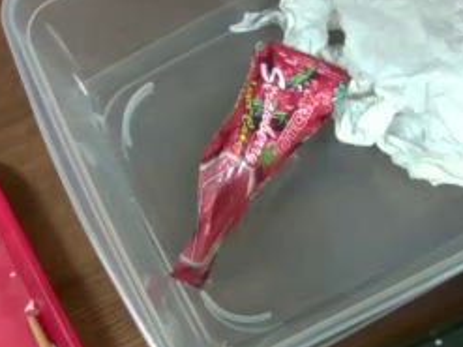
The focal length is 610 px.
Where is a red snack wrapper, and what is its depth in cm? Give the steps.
Pixel: (295, 83)
Edge pixels: (191, 283), (307, 54)
Apparent size = sqrt((307 - 191)^2 + (283 - 54)^2) = 257 px
Real size: about 13.3 cm
Distance = focal length * real size / apparent size = 610 * 13.3 / 257 = 31.6 cm
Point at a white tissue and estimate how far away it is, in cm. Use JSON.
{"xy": [445, 102], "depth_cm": 27.5}
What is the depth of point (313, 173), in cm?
33.2
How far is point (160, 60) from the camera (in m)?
0.341
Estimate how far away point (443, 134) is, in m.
0.279
